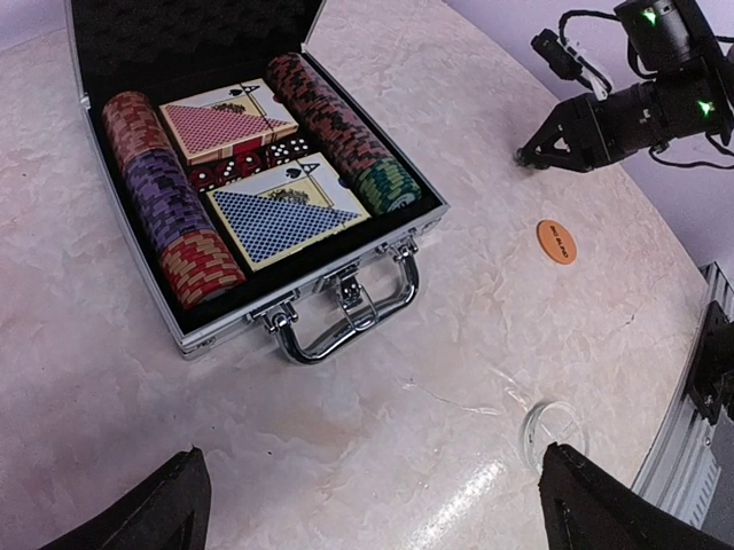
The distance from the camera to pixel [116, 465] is 0.171 m.
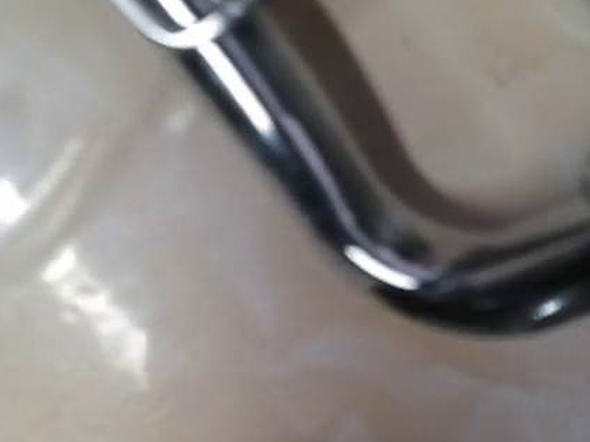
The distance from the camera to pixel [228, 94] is 0.070 m.
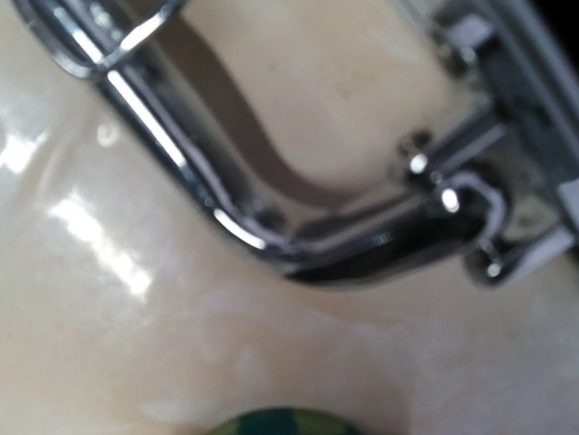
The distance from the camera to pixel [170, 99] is 0.063 m.
